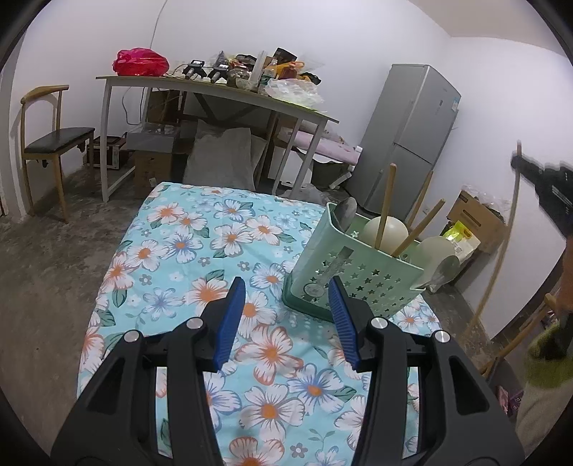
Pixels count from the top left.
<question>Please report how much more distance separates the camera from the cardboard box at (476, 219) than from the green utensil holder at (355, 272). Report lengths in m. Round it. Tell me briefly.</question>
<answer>Something like 0.97 meters.</answer>
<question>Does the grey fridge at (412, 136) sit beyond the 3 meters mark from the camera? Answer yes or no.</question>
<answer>No.</answer>
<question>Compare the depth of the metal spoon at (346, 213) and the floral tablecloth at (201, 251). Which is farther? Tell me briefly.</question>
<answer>Probably the floral tablecloth.</answer>
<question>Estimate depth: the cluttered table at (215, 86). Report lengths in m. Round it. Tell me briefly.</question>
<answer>About 0.74 meters.</answer>
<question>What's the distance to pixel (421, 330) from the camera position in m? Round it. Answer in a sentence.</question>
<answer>That's 0.32 meters.</answer>
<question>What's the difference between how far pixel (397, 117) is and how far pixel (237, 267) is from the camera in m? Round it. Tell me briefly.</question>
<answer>Looks like 1.41 meters.</answer>
